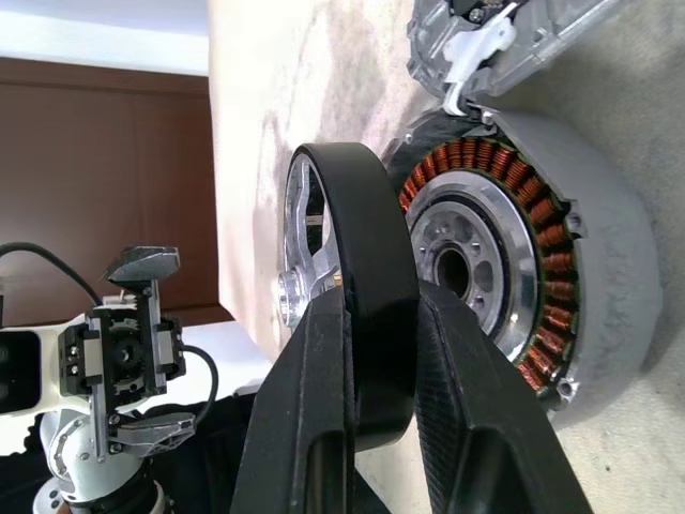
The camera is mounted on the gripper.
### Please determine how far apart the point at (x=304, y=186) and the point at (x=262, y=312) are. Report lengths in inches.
12.6 inches.

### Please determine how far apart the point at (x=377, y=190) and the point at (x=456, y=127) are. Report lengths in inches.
1.7 inches.

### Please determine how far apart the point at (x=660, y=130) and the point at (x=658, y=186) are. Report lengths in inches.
0.5 inches.

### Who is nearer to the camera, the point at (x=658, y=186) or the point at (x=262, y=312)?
The point at (x=658, y=186).

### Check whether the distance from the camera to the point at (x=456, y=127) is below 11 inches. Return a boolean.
True

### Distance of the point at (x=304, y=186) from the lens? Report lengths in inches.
6.1 inches.

